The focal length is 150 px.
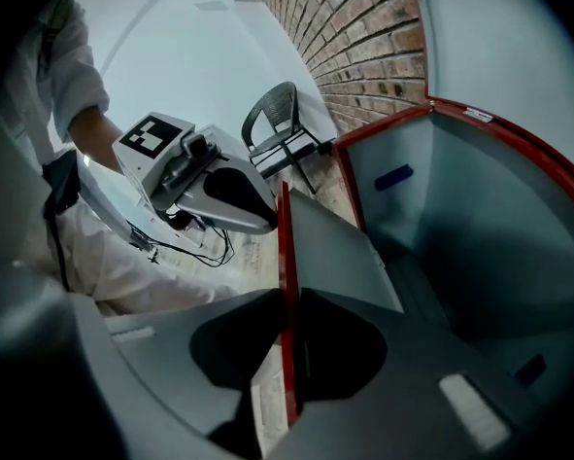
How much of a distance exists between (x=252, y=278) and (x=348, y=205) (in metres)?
0.70

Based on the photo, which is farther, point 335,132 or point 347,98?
point 335,132

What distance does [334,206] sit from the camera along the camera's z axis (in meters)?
0.80

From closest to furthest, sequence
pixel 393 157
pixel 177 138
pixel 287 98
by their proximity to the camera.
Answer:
pixel 177 138, pixel 393 157, pixel 287 98

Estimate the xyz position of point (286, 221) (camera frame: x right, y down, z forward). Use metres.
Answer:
(-0.001, -0.008, 0.134)

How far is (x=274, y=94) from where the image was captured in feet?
2.65

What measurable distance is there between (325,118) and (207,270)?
1.59 meters

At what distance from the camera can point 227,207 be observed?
0.14 m

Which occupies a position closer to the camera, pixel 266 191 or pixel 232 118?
pixel 266 191

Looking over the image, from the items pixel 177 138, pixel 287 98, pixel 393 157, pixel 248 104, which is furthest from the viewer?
pixel 248 104

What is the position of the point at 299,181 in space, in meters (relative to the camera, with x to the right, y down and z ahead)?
(0.102, -0.397, 1.150)

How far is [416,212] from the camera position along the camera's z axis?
0.27 metres

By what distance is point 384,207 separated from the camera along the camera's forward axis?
0.828 feet

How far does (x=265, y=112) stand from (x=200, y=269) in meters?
1.46

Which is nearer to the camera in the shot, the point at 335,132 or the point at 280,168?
the point at 335,132

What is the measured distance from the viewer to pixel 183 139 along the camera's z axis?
11.9 cm

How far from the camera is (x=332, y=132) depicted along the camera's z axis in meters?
1.04

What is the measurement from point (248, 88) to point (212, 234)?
1.40 metres

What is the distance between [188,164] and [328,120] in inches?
48.59

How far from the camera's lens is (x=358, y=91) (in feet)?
1.23

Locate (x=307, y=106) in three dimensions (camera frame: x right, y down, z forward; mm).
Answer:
(148, -937, 893)

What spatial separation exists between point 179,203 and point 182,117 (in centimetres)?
148.3

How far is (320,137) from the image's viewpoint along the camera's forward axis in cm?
109.0
